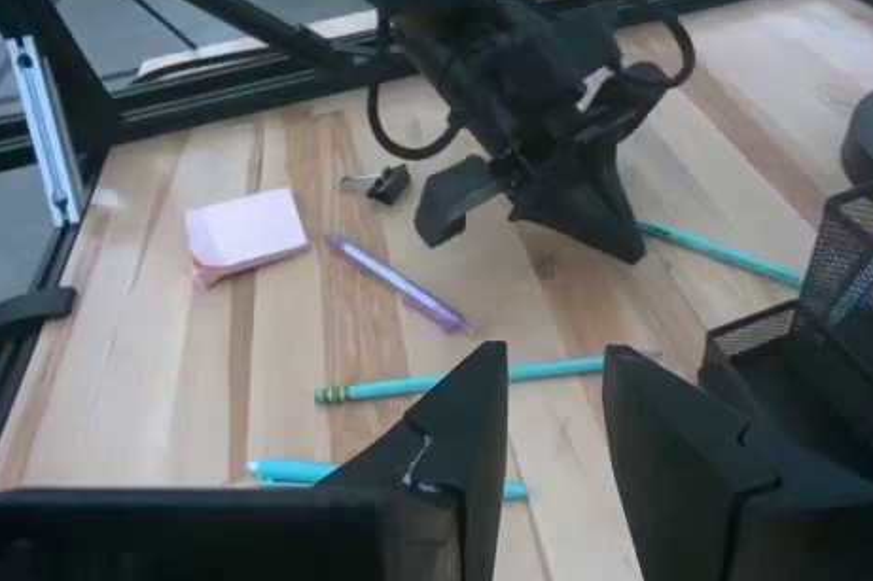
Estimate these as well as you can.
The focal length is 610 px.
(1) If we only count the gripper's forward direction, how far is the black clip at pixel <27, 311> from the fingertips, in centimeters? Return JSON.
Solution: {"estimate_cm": 26.5}
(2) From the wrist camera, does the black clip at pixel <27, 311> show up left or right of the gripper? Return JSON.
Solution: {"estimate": "left"}
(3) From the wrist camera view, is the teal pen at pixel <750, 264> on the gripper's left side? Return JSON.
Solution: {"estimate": false}
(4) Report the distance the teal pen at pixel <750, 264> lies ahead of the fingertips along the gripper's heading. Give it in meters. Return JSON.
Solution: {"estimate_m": 0.243}
